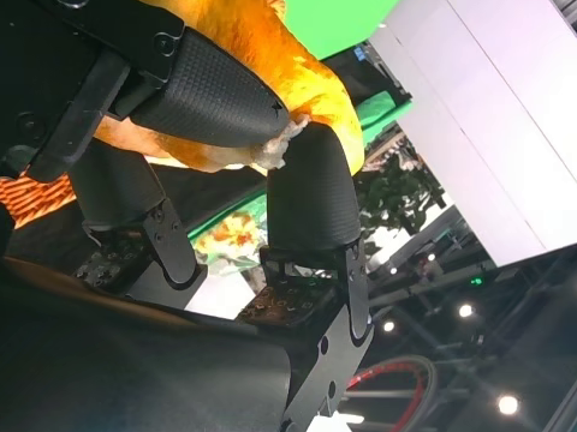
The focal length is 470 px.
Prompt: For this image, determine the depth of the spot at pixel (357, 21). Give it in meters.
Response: Seen from the camera, the spot at pixel (357, 21) lies at a depth of 0.750 m.

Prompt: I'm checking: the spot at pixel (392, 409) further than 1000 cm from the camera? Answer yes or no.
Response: No.

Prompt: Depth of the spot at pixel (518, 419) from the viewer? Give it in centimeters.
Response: The camera is separated from the spot at pixel (518, 419) by 350.2 cm.

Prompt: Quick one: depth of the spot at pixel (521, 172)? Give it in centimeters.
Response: Looking through the camera, the spot at pixel (521, 172) is about 238.0 cm away.

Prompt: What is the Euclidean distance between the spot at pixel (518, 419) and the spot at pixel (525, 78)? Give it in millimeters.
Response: The Euclidean distance from the spot at pixel (518, 419) to the spot at pixel (525, 78) measures 2676 mm.

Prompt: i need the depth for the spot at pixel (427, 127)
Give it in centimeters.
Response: From the viewpoint of this photo, the spot at pixel (427, 127) is 267.0 cm away.

